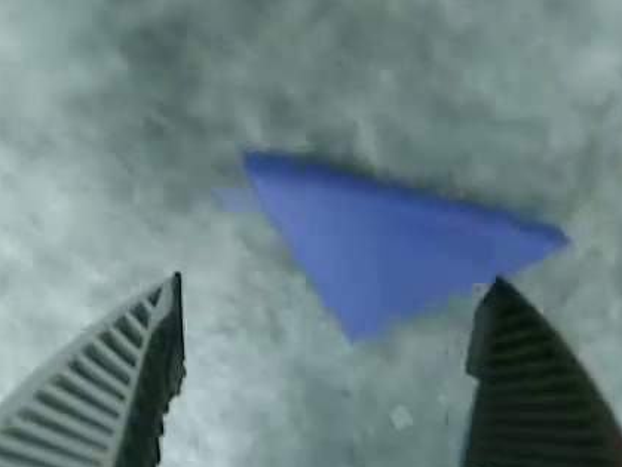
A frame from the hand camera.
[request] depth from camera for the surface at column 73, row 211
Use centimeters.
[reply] 12.6 cm
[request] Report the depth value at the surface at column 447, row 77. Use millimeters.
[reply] 121 mm
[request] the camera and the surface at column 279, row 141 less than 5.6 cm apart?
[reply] No
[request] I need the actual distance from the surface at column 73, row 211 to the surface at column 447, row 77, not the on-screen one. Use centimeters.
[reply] 7.4 cm
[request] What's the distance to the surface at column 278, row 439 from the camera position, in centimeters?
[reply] 16.6 cm
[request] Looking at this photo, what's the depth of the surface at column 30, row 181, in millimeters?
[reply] 121 mm
